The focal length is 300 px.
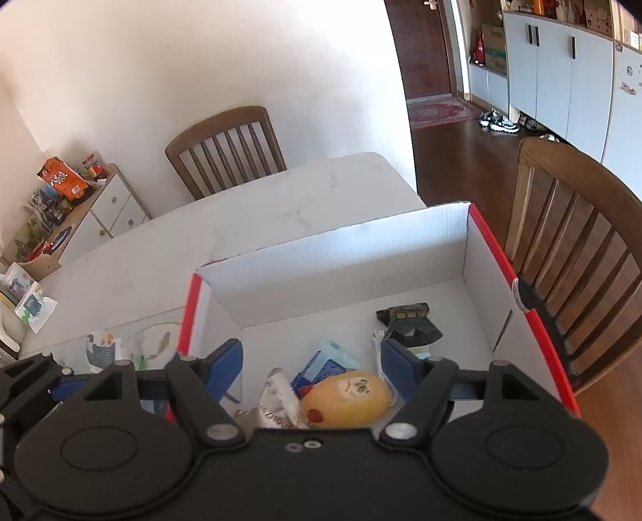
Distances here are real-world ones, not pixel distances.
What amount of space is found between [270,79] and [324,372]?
3.575ft

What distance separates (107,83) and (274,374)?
1285mm

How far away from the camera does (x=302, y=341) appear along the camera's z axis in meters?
0.32

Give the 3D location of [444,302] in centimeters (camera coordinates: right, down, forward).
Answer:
(13.4, 4.4, 30.5)

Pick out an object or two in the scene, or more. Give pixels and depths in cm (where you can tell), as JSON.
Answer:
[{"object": "black foil snack packet", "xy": [409, 324], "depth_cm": 25.5}, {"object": "wooden chair", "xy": [576, 248]}, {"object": "white marble-patterned table", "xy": [279, 200], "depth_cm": 52.7}]

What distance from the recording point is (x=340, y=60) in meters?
0.97

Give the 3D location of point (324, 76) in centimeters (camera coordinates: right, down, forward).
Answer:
(1.6, -70.9, 101.0)

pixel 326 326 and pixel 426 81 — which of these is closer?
pixel 326 326

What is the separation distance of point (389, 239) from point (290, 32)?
3.343 ft

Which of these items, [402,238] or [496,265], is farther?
[402,238]

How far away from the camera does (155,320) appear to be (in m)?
0.41

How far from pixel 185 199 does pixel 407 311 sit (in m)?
1.27

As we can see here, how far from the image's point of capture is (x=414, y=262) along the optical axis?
0.30 metres

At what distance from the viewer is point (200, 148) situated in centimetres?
111.6

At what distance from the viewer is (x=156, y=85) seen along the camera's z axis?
905 millimetres

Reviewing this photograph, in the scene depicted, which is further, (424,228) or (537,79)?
(537,79)

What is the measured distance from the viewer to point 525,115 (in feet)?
5.83

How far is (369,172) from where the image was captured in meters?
0.52
